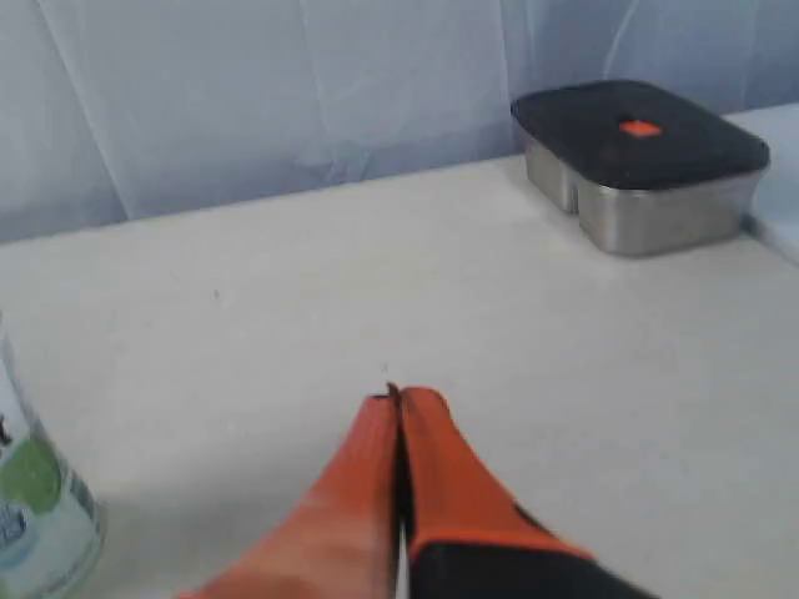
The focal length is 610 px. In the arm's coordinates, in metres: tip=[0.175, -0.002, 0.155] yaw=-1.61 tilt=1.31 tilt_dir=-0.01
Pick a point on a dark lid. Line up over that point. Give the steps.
Dark lid: at (643, 164)
Going straight down, the gripper lands: below the picture
Gap right in the picture ≈ 0.182 m
Gap up in the picture ≈ 0.361 m
Picture right, in the arm's axes = (cos(yaw), sin(yaw)) = (cos(-1.61), sin(-1.61)) = (-0.039, -0.999)
Picture up, in the arm's axes = (-sin(yaw), cos(yaw)) = (0.999, -0.039)
Move = gap right × picture right + gap up × picture up = 0.182 × (-0.039, -0.999) + 0.361 × (0.999, -0.039) = (0.354, -0.196) m
New position = tip + move = (0.175, -0.002) + (0.354, -0.196) = (0.529, -0.198) m
Length of the move = √(0.354² + (-0.196)²) = 0.405 m
Already lined up (within 0.02 m)? 0.405 ≥ 0.02, so no
